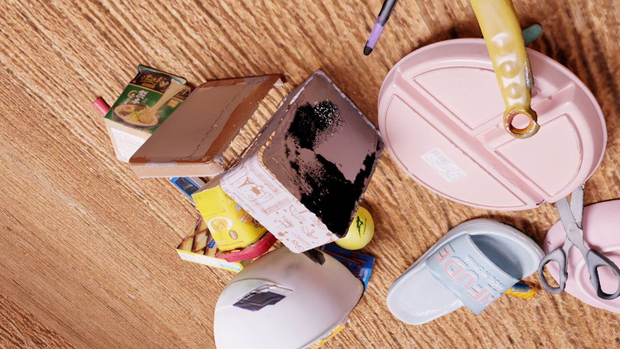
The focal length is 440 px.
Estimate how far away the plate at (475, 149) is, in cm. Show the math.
Edges: (378, 124), (605, 124)
Real size ≈ 23.9 cm
Apparent size = 605 − 378 = 227 px
Depth = focal length × real size / apparent size = 440 × 23.9 / 227 = 46.3 cm
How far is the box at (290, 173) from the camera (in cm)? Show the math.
Edges: (358, 108), (261, 225)
Real size ≈ 17.7 cm
Apparent size = √((358 − 261)² + (225 − 108)²) = 152 px
Depth = focal length × real size / apparent size = 440 × 17.7 / 152 = 51.2 cm
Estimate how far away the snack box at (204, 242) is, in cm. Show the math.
Edges: (190, 231), (239, 271)
Real size ≈ 11.5 cm
Apparent size = √((239 − 190)² + (271 − 231)²) = 63 px
Depth = focal length × real size / apparent size = 440 × 11.5 / 63 = 80.3 cm
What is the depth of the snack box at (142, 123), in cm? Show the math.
Edges: (185, 79), (116, 156)
Real size ≈ 14.9 cm
Apparent size = √((185 − 116)² + (156 − 79)²) = 103 px
Depth = focal length × real size / apparent size = 440 × 14.9 / 103 = 63.7 cm
